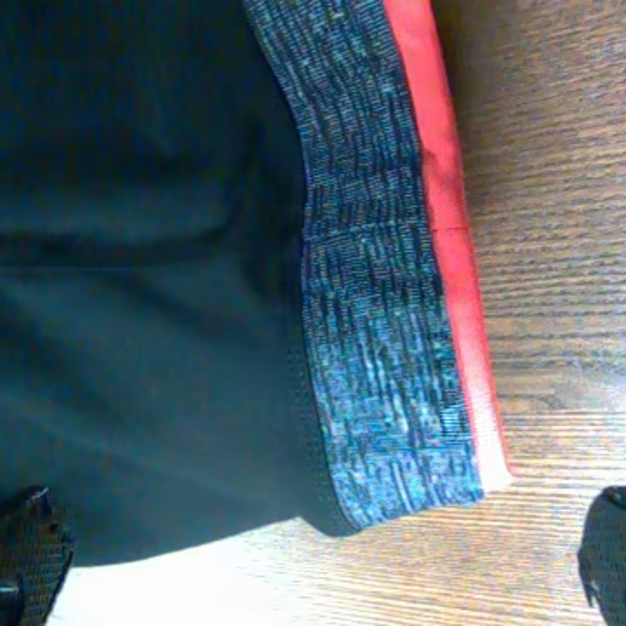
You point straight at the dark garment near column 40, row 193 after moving 9.4cm to the left and 2.9cm up.
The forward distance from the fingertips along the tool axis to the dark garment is 11.3cm.
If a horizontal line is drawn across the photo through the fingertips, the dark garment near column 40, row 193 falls above it.
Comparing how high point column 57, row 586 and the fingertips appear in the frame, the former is lower.
